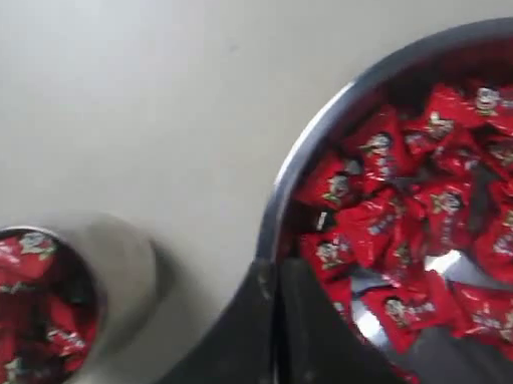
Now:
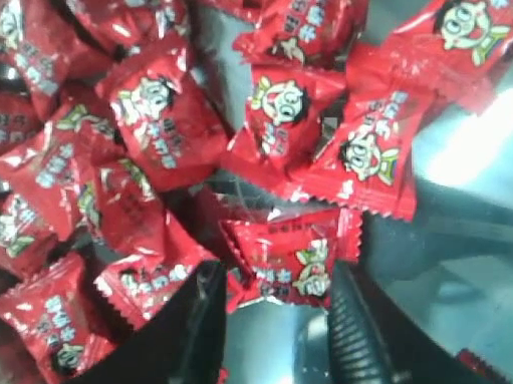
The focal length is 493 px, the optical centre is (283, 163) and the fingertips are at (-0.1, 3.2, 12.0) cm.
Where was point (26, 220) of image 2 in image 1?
[344, 249]
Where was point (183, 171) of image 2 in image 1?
[449, 247]
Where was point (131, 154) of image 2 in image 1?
[430, 230]
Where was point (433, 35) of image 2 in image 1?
out of view
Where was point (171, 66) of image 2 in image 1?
[464, 190]
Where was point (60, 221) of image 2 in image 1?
[368, 256]
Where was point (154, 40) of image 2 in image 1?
[460, 174]
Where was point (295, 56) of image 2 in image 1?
out of view
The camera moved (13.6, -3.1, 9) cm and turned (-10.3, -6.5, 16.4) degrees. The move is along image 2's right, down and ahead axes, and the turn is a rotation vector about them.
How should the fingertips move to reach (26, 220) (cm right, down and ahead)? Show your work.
Same point in image 1: (344, 249)
Lens distortion: small
With the camera's turn undone = (344, 249) rotated by (10.3, 6.5, -16.4) degrees = (410, 133)
Disparity in x = 410 - 26 = 384 px
Pixels from centre = 410 - 283 = 127 px
Depth = (focal length * move right - pixels from centre * move ahead) / disparity = (493 * 13.6 - 127 * 9) / 384 = (6704.8 - 1143) / 384 = 5561.8 / 384 = 14.5 cm
Right of the camera = (x - centre x) * depth / focal length = (26 - 283) * 14.5 / 493 = -7.6 cm
Down from the camera = (y - centre y) * depth / focal length = (220 - 163) * 14.5 / 493 = 1.7 cm
From the fingertips = (right, down, depth) - fingertips = (-7.6, 1.7, 14.5) - (-0.1, 3.2, 12.0) = (-7.5, -1.5, 2.5) cm
Between the fingers? no
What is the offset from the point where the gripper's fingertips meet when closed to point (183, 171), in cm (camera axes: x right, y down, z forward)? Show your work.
Same point in image 1: (449, 247)
Lens distortion: small
With the camera's turn undone = (449, 247) rotated by (10.3, 6.5, -16.4) degrees = (517, 100)
Disparity in x = 517 - 183 = 334 px
Pixels from centre = 517 - 283 = 234 px
Depth = (focal length * move right - pixels from centre * move ahead) / disparity = (493 * 13.6 - 234 * 9) / 334 = (6704.8 - 2106) / 334 = 4598.8 / 334 = 13.8 cm
Right of the camera = (x - centre x) * depth / focal length = (183 - 283) * 13.8 / 493 = -2.8 cm
Down from the camera = (y - centre y) * depth / focal length = (171 - 163) * 13.8 / 493 = 0.2 cm
From the fingertips = (right, down, depth) - fingertips = (-2.8, 0.2, 13.8) - (-0.1, 3.2, 12.0) = (-2.7, -3.0, 1.8) cm
Between the fingers? no
